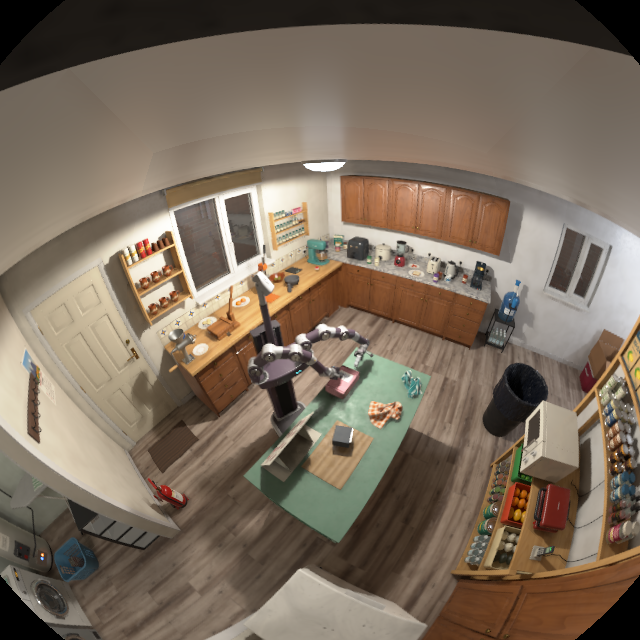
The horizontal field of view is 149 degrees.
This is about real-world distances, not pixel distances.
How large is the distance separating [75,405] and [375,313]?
168.15 inches

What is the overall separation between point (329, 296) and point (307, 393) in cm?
161.7

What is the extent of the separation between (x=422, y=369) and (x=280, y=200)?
9.727ft

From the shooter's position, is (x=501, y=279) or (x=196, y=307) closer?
(x=196, y=307)

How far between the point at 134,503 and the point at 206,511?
723mm

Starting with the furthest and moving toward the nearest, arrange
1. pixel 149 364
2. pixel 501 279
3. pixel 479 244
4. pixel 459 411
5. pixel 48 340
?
pixel 501 279 → pixel 479 244 → pixel 459 411 → pixel 149 364 → pixel 48 340

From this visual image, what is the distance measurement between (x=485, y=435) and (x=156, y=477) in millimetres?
3664

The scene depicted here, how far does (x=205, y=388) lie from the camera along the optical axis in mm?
2251

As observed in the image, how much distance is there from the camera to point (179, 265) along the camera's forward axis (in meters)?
2.093

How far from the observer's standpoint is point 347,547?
143.8 cm

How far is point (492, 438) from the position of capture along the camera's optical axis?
206.2 cm

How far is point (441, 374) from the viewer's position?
114.51 inches

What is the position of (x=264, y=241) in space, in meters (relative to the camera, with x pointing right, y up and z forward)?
(-0.765, 1.081, 3.224)

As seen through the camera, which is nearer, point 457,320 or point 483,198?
point 483,198

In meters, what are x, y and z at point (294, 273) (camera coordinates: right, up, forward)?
(-0.358, 0.653, 3.411)

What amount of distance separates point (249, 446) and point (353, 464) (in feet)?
4.648

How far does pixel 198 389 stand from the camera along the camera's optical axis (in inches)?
94.45

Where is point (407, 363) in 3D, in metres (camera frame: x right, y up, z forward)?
(1.170, -0.582, 3.123)

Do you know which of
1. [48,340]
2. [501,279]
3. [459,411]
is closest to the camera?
[48,340]

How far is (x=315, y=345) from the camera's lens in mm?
3524

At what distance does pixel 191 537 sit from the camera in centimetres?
142.5

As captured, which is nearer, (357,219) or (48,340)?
(48,340)

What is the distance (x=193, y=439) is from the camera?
231.8 centimetres
